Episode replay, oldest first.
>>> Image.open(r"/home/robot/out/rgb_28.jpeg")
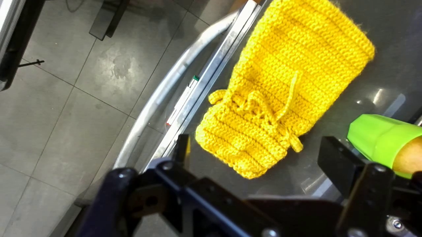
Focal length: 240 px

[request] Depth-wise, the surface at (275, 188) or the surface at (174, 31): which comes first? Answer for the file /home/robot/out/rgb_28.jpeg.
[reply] The surface at (275, 188), I think.
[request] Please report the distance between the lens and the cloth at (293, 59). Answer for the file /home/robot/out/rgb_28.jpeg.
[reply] 34.7 centimetres from the camera.
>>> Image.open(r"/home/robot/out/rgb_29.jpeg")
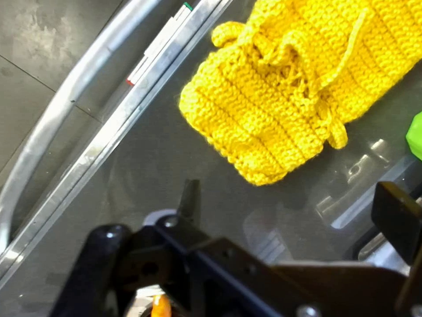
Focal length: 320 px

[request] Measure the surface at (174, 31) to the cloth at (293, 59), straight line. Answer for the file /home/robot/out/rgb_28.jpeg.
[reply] Straight line: 91.5 centimetres.
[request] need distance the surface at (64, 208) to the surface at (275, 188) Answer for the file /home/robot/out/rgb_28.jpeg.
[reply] It comes to 152.8 centimetres.
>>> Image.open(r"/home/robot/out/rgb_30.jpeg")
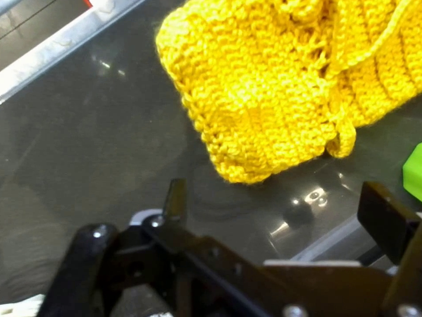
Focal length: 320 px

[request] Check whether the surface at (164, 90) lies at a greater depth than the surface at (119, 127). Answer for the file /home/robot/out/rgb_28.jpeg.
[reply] No
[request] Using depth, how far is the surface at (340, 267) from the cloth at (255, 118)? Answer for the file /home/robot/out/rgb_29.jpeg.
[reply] Roughly 22.0 centimetres.
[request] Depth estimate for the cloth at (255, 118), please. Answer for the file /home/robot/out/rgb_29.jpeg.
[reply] Roughly 30.4 centimetres from the viewpoint.
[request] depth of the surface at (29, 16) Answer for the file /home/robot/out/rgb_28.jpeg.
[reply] It's about 35.7 centimetres away.
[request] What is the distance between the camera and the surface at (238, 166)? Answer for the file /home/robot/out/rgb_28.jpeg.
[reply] About 40.0 centimetres from the camera.
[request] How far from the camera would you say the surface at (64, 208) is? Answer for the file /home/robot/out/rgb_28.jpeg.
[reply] Somewhere near 149.7 centimetres.
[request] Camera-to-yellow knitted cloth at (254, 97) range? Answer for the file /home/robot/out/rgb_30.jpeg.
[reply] Roughly 22.2 centimetres from the viewpoint.
